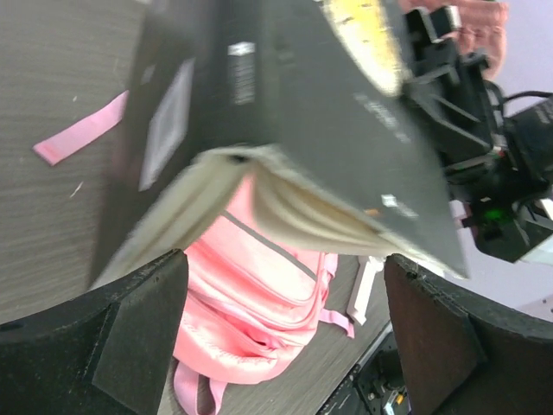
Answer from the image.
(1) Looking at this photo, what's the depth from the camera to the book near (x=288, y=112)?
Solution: 102 mm.
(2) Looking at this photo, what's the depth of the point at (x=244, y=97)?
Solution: 95 mm.
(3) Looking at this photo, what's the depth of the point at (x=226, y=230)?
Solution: 422 mm.
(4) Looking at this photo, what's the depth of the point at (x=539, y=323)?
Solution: 72 mm.
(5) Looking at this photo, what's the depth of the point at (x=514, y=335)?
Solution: 60 mm.
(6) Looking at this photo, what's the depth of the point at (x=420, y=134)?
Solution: 198 mm.
